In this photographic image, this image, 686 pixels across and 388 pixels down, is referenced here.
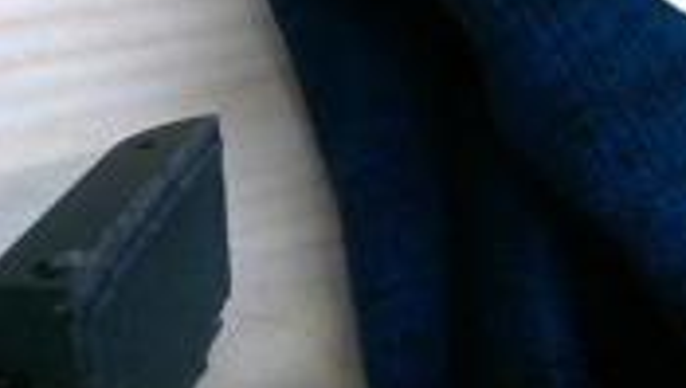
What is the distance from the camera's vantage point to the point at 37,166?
0.120 m

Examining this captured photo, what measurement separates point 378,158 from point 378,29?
19 millimetres

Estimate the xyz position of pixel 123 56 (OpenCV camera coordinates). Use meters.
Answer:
(-0.033, -0.021, 0.132)

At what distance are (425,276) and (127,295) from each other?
50 mm

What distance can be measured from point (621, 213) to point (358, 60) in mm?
48

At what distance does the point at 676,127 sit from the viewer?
9.2 centimetres

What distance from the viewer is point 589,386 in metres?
0.097

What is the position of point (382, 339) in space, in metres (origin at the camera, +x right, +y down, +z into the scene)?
(0.006, 0.019, 0.115)

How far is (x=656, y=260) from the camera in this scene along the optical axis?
0.295 ft

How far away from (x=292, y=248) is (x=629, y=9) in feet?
0.193

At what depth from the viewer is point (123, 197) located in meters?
0.078

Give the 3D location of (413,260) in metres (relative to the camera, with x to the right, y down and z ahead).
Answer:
(0.010, 0.009, 0.115)

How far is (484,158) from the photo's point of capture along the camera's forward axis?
0.107 m

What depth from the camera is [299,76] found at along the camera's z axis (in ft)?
0.432

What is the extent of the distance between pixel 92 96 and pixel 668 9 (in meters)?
0.081

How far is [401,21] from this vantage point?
0.395ft

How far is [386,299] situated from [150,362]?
0.139 feet

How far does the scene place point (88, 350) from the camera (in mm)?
68
